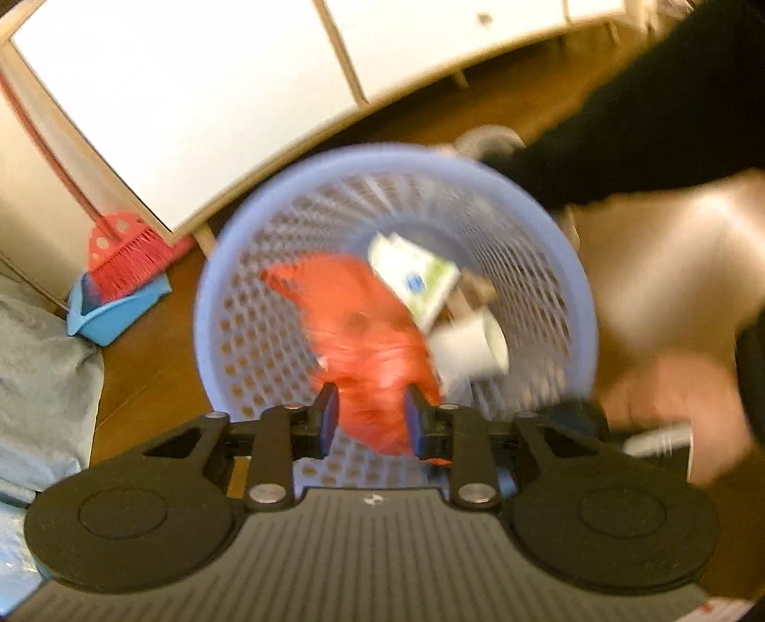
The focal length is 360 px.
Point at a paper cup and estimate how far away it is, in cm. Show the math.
Position in the image: (468, 348)
Endpoints: (460, 318), (476, 379)
Apparent span = sqrt((476 - 460)^2 + (379 - 318)^2) = 63 px
Actual span ≈ 5.2 cm
Depth = focal length * actual span / apparent span = 360 * 5.2 / 63 = 29.7 cm
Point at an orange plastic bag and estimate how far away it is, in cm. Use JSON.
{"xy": [362, 355], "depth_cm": 14.8}
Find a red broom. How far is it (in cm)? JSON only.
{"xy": [128, 253], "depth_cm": 59.5}
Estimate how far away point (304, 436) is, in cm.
10.0
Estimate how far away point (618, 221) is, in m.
0.402
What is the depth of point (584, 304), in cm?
16.7
